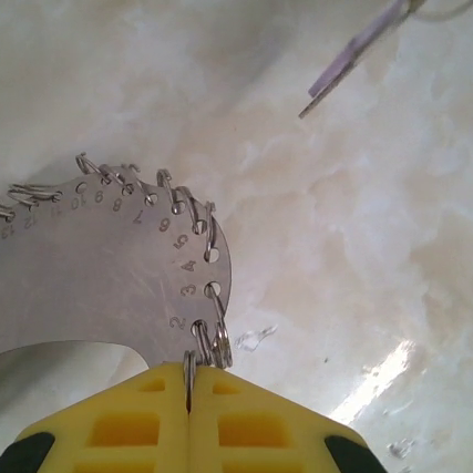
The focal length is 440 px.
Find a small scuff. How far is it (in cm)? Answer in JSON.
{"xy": [249, 341], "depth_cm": 17.1}
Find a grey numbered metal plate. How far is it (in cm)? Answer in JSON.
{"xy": [99, 265], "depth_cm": 16.2}
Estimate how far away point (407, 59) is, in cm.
19.0
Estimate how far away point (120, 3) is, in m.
0.19
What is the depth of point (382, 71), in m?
0.19
